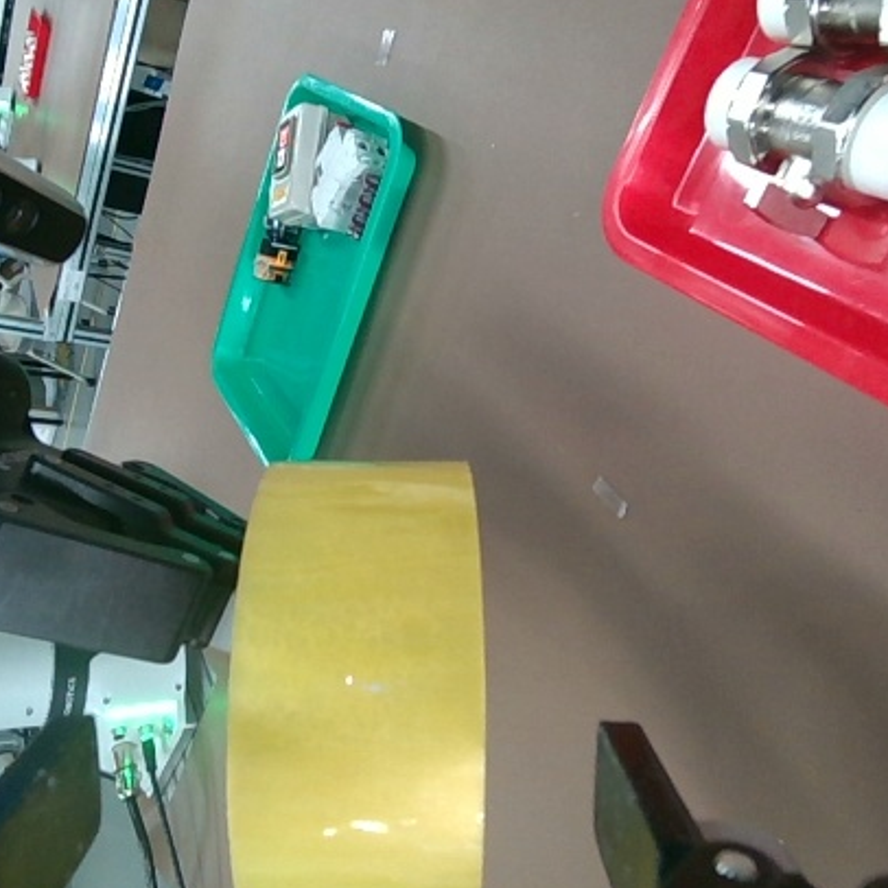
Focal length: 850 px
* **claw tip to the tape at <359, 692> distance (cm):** 0.9
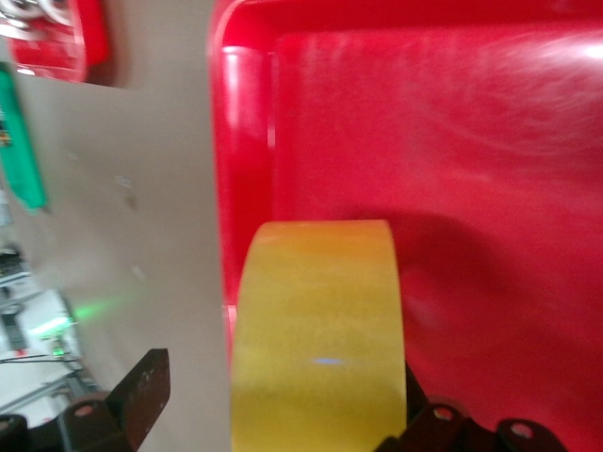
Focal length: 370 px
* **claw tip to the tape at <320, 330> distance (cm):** 5.5
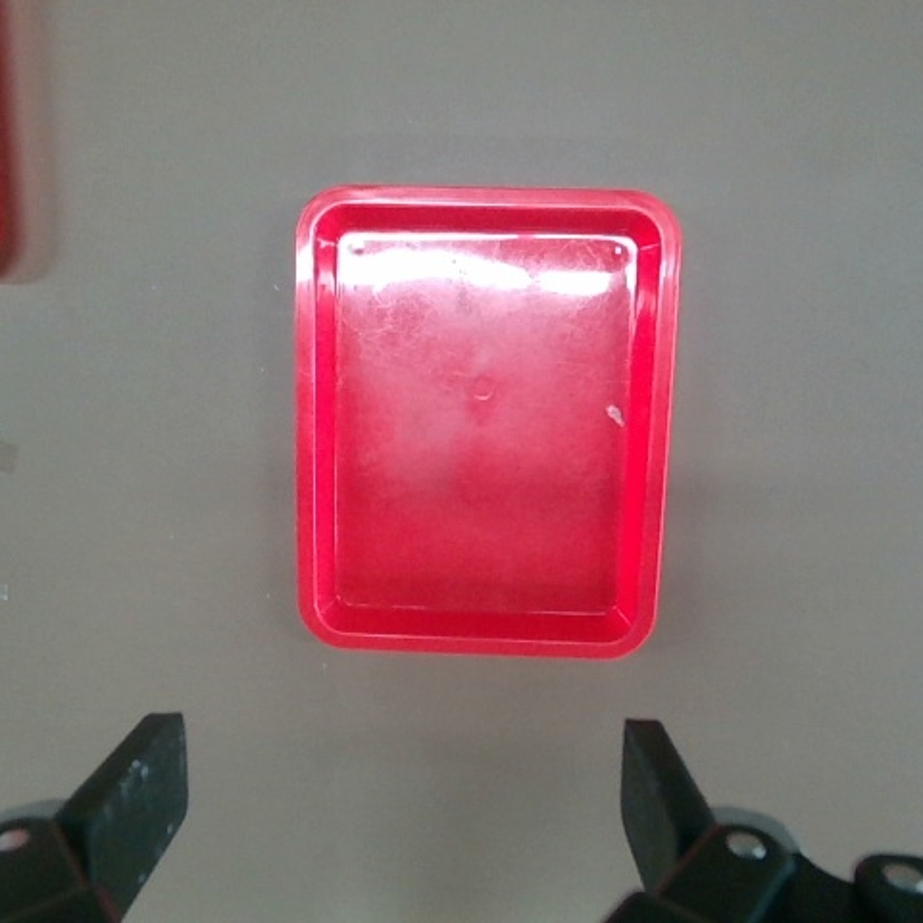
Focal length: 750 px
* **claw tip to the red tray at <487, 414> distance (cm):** 40.5
